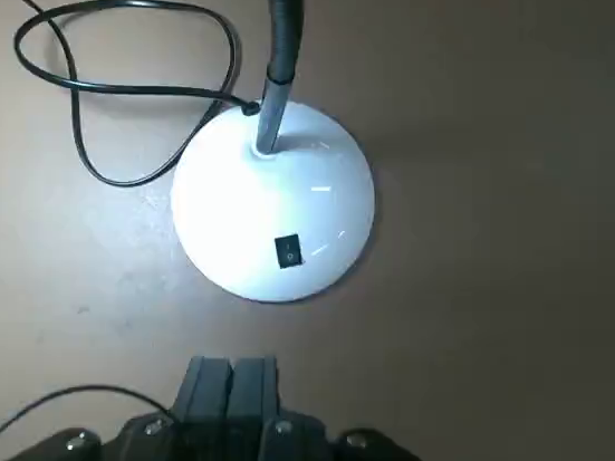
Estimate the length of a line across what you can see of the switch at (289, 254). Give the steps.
Physical span ≈ 2.0 cm
Edges: (286, 236), (291, 266)
Span in the image = √((291 - 286)² + (266 - 236)²) = 30 px
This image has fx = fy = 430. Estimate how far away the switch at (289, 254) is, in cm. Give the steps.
Distance = focal length · physical span / span in the image = 430 · 2.0 / 30 = 28.7 cm
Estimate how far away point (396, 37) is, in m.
0.313
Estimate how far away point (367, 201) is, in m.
0.298
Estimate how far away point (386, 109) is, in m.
0.310
